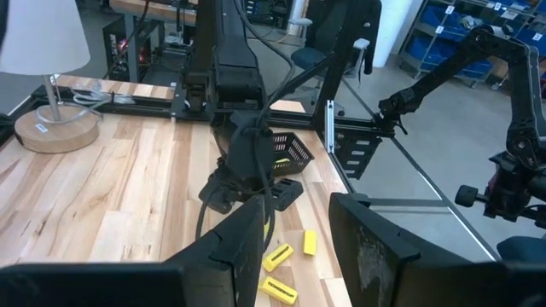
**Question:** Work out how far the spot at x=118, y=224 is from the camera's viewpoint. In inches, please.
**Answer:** About 18.2 in.

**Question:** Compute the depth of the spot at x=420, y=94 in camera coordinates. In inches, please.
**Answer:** About 32.1 in.

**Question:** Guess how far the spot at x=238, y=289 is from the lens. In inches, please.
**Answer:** About 2.4 in.

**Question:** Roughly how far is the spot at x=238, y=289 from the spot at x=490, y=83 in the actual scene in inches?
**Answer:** About 278.3 in.

